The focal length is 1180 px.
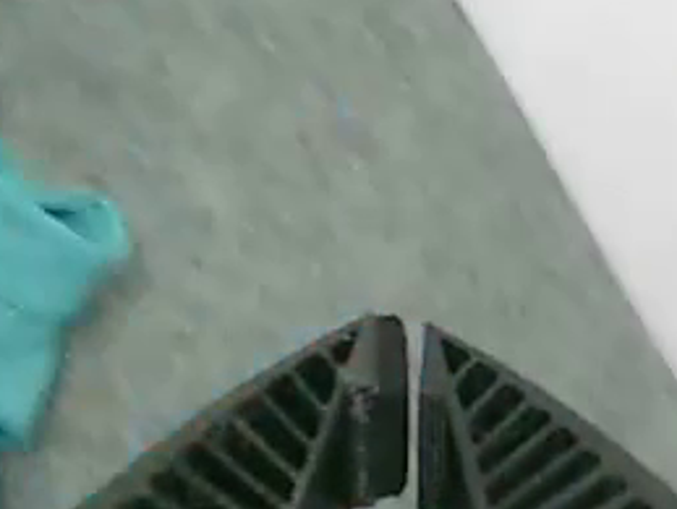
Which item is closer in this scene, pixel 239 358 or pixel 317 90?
pixel 239 358

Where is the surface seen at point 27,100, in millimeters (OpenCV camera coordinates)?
(-102, -51, 404)

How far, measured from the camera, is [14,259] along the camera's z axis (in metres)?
0.381

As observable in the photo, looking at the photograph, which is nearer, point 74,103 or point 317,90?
point 74,103

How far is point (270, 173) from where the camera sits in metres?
0.446

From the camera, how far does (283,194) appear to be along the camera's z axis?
44.7 cm

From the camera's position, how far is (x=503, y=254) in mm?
497

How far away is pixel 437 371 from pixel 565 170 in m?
0.410

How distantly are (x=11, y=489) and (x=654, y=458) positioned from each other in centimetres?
27.3

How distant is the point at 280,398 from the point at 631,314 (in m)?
0.429

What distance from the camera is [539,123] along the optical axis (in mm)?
522

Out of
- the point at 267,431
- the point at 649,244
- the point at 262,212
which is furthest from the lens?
the point at 649,244

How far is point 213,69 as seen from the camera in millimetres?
444

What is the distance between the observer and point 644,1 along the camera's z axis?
0.463 meters

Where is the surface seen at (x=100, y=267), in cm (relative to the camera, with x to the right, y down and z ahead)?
(-7.6, 0.4, 39.6)

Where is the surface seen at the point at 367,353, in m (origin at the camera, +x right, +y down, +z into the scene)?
(0.003, 0.011, 0.130)

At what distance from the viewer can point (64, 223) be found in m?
0.390

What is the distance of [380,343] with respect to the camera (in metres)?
0.133

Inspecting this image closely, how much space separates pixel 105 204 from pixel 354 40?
13.6 cm

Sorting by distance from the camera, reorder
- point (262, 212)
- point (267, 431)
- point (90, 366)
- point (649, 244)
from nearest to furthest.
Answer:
1. point (267, 431)
2. point (90, 366)
3. point (262, 212)
4. point (649, 244)

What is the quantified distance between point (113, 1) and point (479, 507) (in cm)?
35.6

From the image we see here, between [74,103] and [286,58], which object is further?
[286,58]
